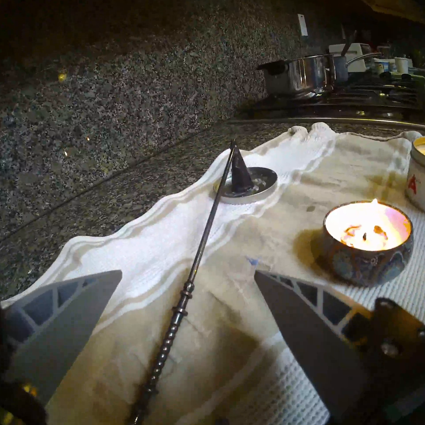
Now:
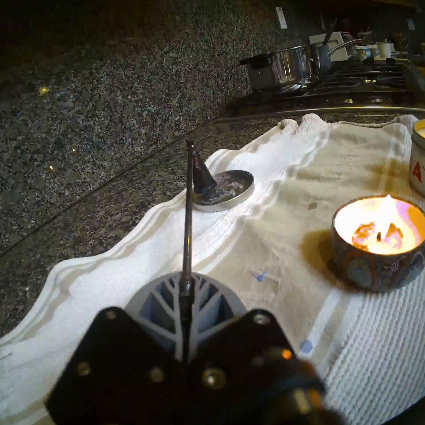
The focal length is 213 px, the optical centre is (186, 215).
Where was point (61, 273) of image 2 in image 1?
[75, 245]
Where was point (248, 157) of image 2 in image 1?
[257, 158]
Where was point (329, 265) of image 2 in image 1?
[318, 259]
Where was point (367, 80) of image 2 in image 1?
[381, 94]
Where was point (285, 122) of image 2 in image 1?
[295, 129]
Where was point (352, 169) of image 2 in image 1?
[352, 178]
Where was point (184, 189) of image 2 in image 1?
[193, 184]
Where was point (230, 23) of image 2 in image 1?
[252, 26]
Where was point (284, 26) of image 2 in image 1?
[305, 33]
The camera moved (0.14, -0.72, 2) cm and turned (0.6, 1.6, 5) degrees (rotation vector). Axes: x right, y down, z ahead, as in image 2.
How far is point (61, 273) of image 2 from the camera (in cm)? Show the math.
Same point in image 1: (75, 245)
Lens distortion: too large to triangulate
Depth: about 20.2 cm
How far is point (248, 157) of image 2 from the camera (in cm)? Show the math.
Same point in image 1: (257, 158)
Lens distortion: small
Corrected for the turn = (257, 158) rotated by (-0.6, -1.6, -5) degrees = (245, 155)
Disparity in x = 245 - 248 = -3 px, too small to triangulate
Depth: about 31.2 cm
